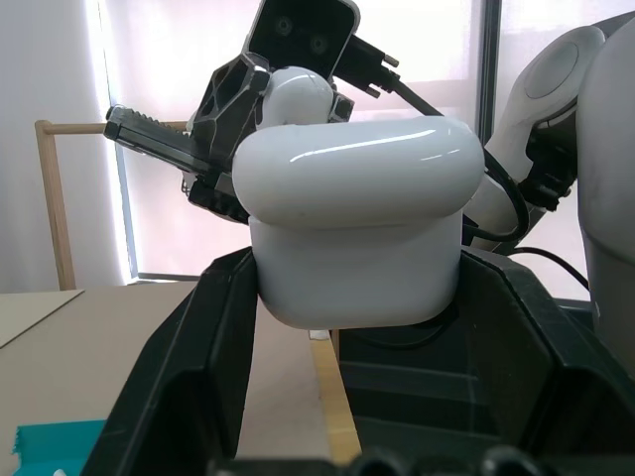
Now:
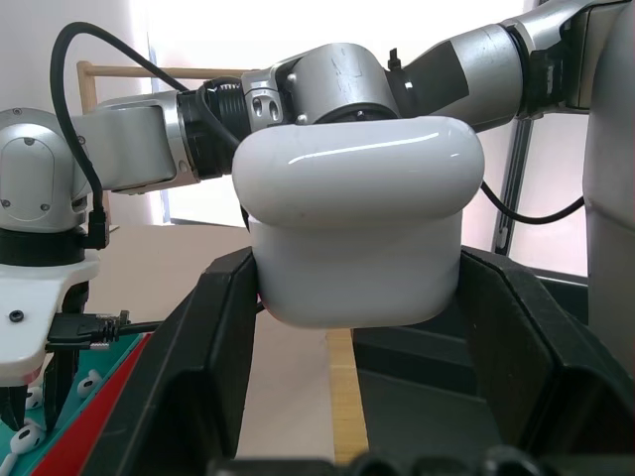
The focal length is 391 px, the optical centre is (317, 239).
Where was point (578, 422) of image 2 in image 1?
on the gripper
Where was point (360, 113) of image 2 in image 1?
hidden
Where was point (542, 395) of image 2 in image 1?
on the gripper
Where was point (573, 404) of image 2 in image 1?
on the gripper
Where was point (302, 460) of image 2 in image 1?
on the gripper
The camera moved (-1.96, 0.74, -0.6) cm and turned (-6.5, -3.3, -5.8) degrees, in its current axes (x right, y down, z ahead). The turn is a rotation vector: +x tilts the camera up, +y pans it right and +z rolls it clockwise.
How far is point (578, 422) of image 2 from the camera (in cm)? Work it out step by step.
Same point in image 1: it moves with the camera, so can't triangulate
Depth by eye ≈ 6.1 cm
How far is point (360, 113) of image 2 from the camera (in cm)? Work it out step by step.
Same point in image 1: hidden, so can't triangulate
Depth by eye ≈ 21.8 cm
